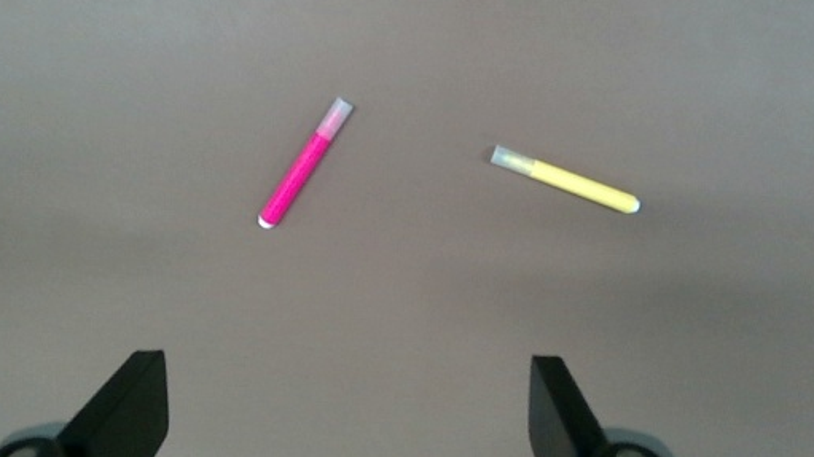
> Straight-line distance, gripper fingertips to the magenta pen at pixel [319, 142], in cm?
37.7 centimetres
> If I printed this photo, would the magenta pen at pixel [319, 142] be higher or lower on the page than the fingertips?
higher
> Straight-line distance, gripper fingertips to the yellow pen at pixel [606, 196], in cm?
41.5 centimetres
